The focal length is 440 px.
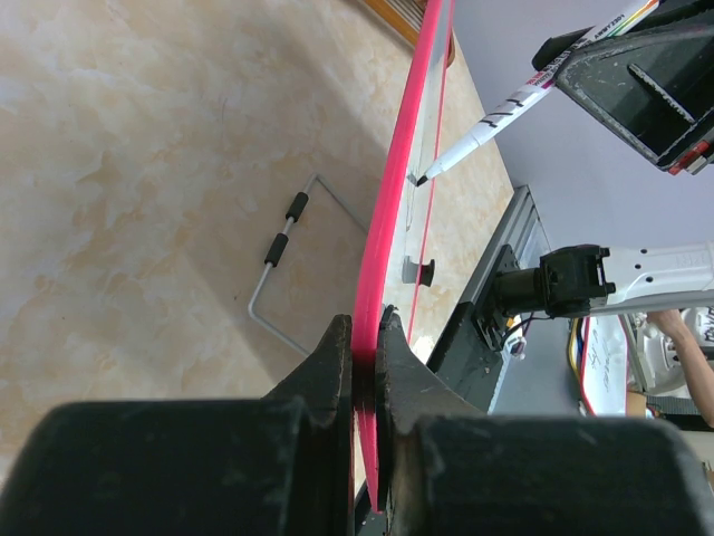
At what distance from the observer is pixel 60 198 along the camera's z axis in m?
0.227

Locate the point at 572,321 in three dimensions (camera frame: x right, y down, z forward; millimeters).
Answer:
(448, 111, 925)

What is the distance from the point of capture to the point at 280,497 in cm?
3.6

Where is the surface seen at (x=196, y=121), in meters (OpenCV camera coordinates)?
(-0.115, -0.102, 0.300)

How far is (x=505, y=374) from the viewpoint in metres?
0.633

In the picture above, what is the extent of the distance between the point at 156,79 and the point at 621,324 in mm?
1279

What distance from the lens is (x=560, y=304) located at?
21.93 inches

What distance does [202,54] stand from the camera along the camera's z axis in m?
0.312

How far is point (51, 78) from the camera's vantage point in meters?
0.233

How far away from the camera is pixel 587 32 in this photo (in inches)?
7.72

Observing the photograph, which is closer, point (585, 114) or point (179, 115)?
point (179, 115)

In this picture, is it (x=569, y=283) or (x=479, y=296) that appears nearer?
(x=569, y=283)

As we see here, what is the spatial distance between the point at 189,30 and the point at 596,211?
76.3 centimetres

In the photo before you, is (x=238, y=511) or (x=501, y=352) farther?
(x=501, y=352)

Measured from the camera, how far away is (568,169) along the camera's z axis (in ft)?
2.615

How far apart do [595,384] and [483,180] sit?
1.804 ft

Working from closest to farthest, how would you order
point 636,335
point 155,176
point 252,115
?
point 155,176
point 252,115
point 636,335

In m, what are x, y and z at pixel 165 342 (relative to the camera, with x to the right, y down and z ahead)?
(-0.118, 0.044, 0.259)

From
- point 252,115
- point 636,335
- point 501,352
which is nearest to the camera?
point 252,115

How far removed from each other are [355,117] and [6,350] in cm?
35.0

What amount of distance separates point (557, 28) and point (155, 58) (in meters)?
0.656

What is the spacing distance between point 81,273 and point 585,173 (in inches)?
31.72

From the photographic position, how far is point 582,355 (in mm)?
907
